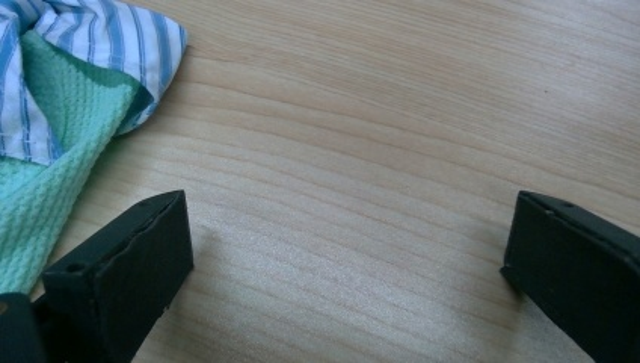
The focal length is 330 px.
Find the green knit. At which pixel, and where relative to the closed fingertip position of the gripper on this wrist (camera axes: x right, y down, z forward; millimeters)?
(46, 165), offset (-93, -11, -12)

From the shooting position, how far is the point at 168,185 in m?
0.107

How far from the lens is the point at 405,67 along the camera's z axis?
5.12 inches

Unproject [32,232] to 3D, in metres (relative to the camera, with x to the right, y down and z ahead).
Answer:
(-0.084, 0.015, 0.095)

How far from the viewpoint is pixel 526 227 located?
2.99 inches

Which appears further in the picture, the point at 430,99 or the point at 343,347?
the point at 430,99

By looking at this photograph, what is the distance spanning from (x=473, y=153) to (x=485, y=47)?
54mm

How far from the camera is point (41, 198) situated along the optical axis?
0.096 meters

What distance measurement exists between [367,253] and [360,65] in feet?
0.247

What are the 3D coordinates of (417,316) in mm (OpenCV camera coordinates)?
(26, 37, 88)

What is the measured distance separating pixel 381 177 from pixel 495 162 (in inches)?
1.56

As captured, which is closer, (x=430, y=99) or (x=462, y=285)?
(x=462, y=285)

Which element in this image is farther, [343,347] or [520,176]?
[520,176]

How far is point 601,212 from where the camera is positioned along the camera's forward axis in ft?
0.335

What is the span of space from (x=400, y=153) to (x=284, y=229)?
4.7 centimetres

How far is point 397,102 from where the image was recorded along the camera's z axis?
12.2 cm

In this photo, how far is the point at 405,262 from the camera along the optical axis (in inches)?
3.74

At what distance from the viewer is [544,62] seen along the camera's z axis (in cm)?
13.1
